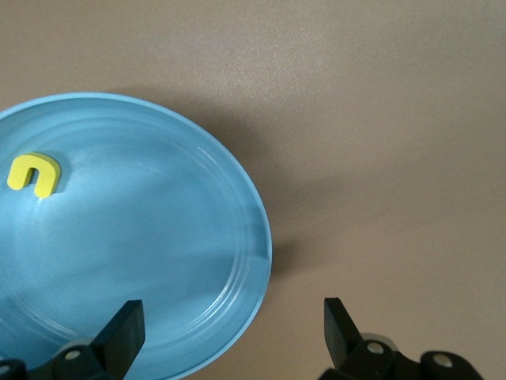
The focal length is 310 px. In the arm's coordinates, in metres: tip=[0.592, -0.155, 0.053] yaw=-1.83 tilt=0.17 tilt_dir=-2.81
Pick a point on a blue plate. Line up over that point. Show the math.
Blue plate: pixel (153, 218)
Spot straight below the gripper: (231, 259)
Error right in the image ≈ -0.050 m
Error up in the image ≈ 0.031 m
Image right, in the arm's axes = (cos(yaw), sin(yaw)) = (cos(-1.83), sin(-1.83)) = (-0.256, -0.967)
Image up, in the arm's axes = (-sin(yaw), cos(yaw)) = (0.967, -0.256)
Move = error right × image right + error up × image up = -0.050 × (-0.256, -0.967) + 0.031 × (0.967, -0.256) = (0.043, 0.040) m
Goal = tip + move = (0.592, -0.155) + (0.043, 0.040) = (0.635, -0.115) m
Length of the move = √(0.043² + 0.040²) = 0.059 m
Lined up to begin with (within 0.02 m)? 0.059 ≥ 0.02, so no
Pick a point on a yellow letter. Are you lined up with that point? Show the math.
Yellow letter: pixel (24, 164)
Spot straight below the gripper: (231, 259)
Error right in the image ≈ -0.119 m
Error up in the image ≈ 0.070 m
Image right, in the arm's axes = (cos(yaw), sin(yaw)) = (cos(-1.83), sin(-1.83)) = (-0.256, -0.967)
Image up, in the arm's axes = (-sin(yaw), cos(yaw)) = (0.967, -0.256)
Move = error right × image right + error up × image up = -0.119 × (-0.256, -0.967) + 0.070 × (0.967, -0.256) = (0.098, 0.097) m
Goal = tip + move = (0.592, -0.155) + (0.098, 0.097) = (0.690, -0.058) m
Length of the move = √(0.098² + 0.097²) = 0.138 m
Lined up (within 0.02 m)? 0.138 ≥ 0.02, so no
